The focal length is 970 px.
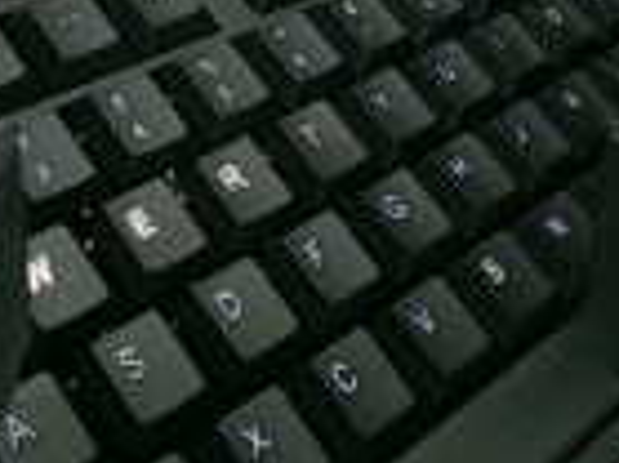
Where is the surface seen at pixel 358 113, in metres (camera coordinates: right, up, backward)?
(0.009, 0.023, -0.185)

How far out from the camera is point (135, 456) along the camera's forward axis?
0.139 m

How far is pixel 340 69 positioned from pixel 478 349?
0.193ft

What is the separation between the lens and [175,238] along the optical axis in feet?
0.508

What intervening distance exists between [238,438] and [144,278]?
2.8 centimetres

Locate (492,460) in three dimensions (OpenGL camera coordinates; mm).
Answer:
(28, -36, -159)

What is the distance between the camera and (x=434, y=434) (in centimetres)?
15.7

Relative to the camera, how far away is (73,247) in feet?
0.483

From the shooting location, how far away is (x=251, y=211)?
163 millimetres

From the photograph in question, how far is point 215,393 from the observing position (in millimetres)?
149

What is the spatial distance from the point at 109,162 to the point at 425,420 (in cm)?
6.7

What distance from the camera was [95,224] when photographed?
0.500 ft

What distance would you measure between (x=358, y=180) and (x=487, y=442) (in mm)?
50

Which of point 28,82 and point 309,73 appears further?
point 309,73

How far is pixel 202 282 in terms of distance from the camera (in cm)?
15.3

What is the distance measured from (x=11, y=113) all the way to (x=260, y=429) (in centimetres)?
6.7

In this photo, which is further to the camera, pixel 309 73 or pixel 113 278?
pixel 309 73

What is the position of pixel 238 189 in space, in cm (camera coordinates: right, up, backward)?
(-1.2, 0.7, -16.4)

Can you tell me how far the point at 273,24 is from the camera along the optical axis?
185 mm
